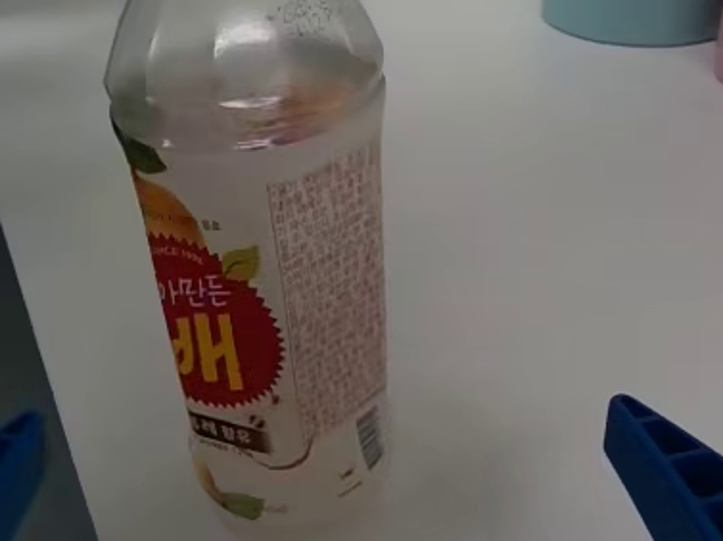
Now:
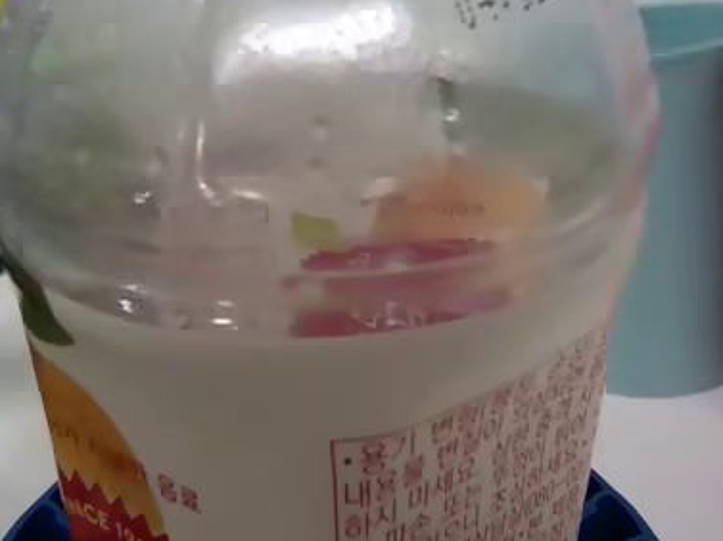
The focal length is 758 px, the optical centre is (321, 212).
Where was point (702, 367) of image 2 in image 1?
[682, 21]
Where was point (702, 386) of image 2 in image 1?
[678, 40]
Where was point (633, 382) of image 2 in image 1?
[620, 30]
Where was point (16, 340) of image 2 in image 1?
out of view
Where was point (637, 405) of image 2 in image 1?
[619, 49]
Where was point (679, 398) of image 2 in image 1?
[656, 48]
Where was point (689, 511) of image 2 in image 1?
[645, 102]
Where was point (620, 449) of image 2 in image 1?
[598, 70]
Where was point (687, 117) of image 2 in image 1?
out of view
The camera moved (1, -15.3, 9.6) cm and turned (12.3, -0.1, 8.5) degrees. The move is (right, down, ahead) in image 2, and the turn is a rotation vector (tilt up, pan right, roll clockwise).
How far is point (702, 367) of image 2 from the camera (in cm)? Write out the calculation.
Match in image 1: (682, 21)
Lens distortion: small
Corrected for the turn = (682, 21) rotated by (-12.3, 0.1, -8.5) degrees = (651, 138)
Shift in y = 138 - 367 = -229 px
Pixels from centre = 138 - 212 = -74 px
Depth = (focal length * move down - pixels from centre * move ahead) / shift = (758 * (-15.3) - (-74) * 9.6) / (-229) = (-11597.4 - (-710.4)) / (-229) = -10887 / (-229) = 47.5 cm
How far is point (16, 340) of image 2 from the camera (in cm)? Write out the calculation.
Match in image 1: out of view, so can't triangulate
Depth by eye ~ 73.3 cm
